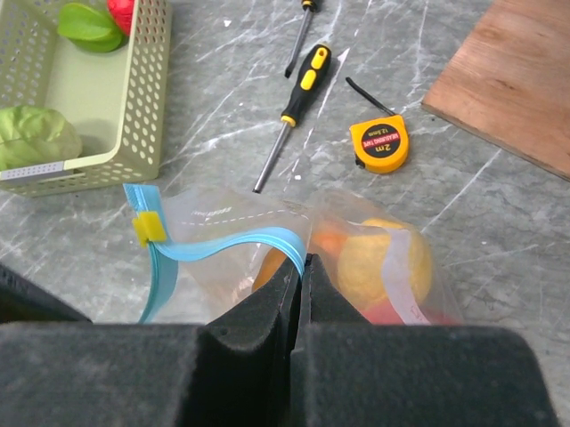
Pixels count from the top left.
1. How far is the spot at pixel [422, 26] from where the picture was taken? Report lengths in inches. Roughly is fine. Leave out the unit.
17
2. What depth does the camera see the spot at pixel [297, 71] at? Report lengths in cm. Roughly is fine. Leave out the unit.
47
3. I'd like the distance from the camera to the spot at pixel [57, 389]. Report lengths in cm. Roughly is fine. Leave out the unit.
3
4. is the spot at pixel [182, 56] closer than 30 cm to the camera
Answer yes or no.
no
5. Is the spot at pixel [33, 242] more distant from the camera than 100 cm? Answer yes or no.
no
